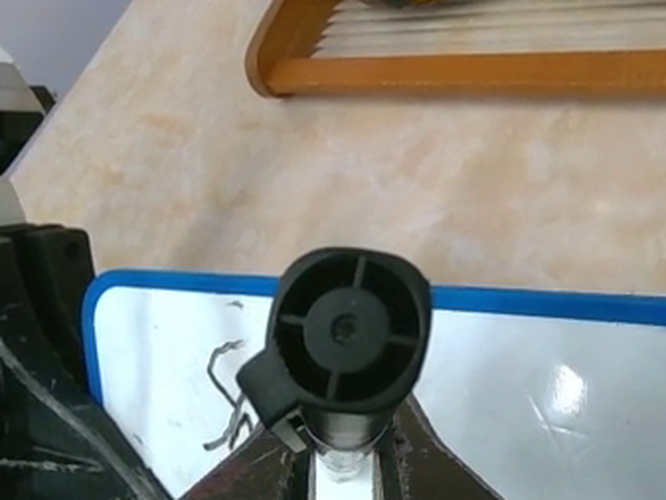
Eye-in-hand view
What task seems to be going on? The gripper is holding a black-ended object over a whiteboard, perhaps to write or wipe.
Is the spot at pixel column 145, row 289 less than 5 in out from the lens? no
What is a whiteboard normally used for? Writing and erasing notes or drawings
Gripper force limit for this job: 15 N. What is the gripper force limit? 15 N
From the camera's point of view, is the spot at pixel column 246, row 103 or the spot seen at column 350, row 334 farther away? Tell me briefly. the spot at pixel column 246, row 103
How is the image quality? The image is somewhat soft and low in resolution, with a bright glare spot on the white surface.
